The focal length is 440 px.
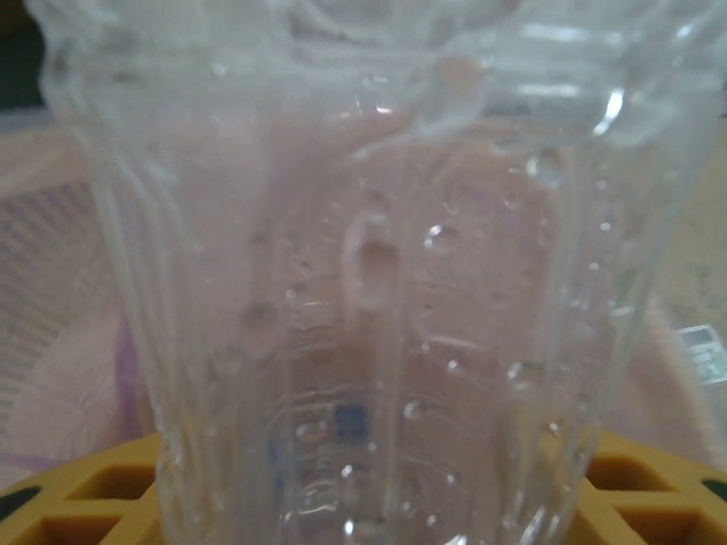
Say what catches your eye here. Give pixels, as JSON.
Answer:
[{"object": "clear bottle", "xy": [375, 285]}]

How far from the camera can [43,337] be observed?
0.611ft

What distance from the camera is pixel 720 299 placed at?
0.48m

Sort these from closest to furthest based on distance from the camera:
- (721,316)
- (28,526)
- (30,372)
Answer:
(28,526) < (30,372) < (721,316)

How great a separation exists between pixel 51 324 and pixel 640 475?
0.21m

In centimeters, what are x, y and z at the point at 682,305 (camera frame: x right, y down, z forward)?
(34.8, 3.9, 47.2)

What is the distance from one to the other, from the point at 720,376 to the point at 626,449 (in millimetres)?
439

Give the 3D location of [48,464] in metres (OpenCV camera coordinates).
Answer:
(-0.154, 0.097, 0.217)

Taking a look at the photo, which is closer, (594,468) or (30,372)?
(594,468)

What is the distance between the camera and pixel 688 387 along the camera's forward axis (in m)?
0.39

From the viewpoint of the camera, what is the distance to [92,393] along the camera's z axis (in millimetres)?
237

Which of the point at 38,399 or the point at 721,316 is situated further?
the point at 721,316

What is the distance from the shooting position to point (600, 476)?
0.07 meters

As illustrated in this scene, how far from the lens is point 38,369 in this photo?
0.20 m

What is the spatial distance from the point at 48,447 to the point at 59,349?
0.06 m

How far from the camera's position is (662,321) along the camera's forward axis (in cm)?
46.2

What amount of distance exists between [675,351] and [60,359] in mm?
477

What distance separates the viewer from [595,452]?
2.80 inches
